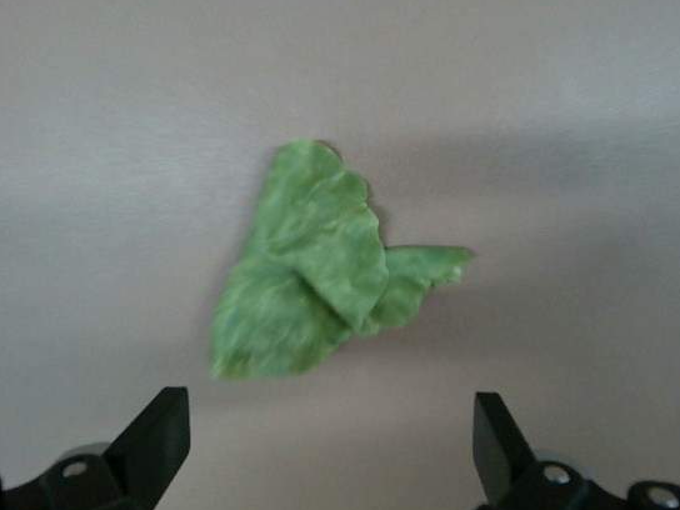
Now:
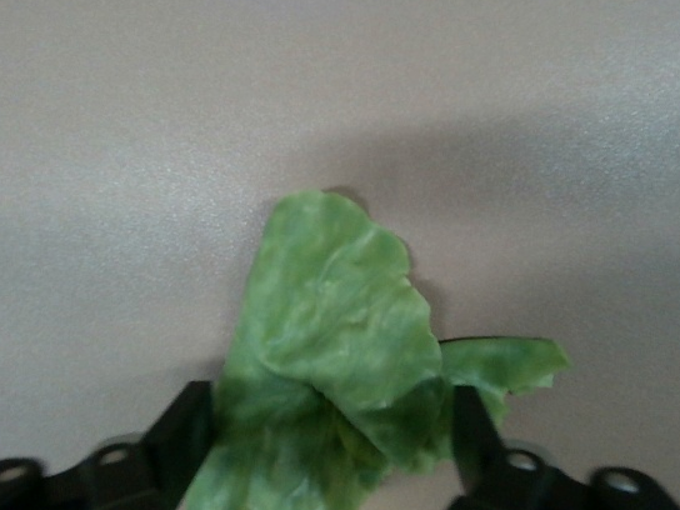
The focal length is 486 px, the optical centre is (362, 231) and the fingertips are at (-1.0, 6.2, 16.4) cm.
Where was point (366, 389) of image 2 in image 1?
[332, 273]
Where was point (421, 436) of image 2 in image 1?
[369, 307]
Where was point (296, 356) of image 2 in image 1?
[288, 249]
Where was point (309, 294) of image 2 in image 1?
[298, 209]
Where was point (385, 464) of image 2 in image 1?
[344, 322]
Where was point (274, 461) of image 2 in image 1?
[267, 320]
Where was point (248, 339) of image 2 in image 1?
[256, 236]
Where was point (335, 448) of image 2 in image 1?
[311, 309]
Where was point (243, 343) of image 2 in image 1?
[253, 239]
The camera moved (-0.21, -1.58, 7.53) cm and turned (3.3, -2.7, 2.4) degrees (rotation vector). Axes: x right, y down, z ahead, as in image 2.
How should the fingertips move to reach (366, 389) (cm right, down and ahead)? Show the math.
Match in image 1: (332, 273)
Lens distortion: small
With the camera's turn undone = (332, 273) rotated by (-3.3, 2.7, -2.4) degrees = (357, 302)
Disparity in y = 302 - 389 = -87 px
Pixels from centre = 302 - 231 = 71 px
Depth = (focal length × move down - pixels from centre × move ahead) / disparity = (486 × (-1.58) - 71 × 7.53) / (-87) = (-767.88 - 534.63) / (-87) = -1302.51 / (-87) = 15.0 cm
Right of the camera = (x - centre x) × depth / focal length = (366 - 362) × 15.0 / 486 = 0.1 cm
Down from the camera = (y - centre y) × depth / focal length = (389 - 231) × 15.0 / 486 = 4.9 cm
From the fingertips = (right, down, depth) - fingertips = (0.1, 4.9, 15.0) - (-1.0, 6.2, 16.4) = (1.1, -1.3, -1.4) cm
Would the fingertips close on that exact spot? maybe
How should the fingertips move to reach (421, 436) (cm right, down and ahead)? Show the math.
Match in image 1: (369, 307)
Lens distortion: small
With the camera's turn undone = (369, 307) rotated by (-3.3, 2.7, -2.4) degrees = (396, 335)
Disparity in y = 335 - 436 = -101 px
Pixels from centre = 335 - 231 = 104 px
Depth = (focal length × move down - pixels from centre × move ahead) / disparity = (486 × (-1.58) - 104 × 7.53) / (-101) = (-767.88 - 783.12) / (-101) = -1551 / (-101) = 15.4 cm
Right of the camera = (x - centre x) × depth / focal length = (421 - 362) × 15.4 / 486 = 1.9 cm
Down from the camera = (y - centre y) × depth / focal length = (436 - 231) × 15.4 / 486 = 6.5 cm
From the fingertips = (right, down, depth) - fingertips = (1.9, 6.5, 15.4) - (-1.0, 6.2, 16.4) = (2.9, 0.3, -1.0) cm
Would the fingertips close on that exact spot? maybe
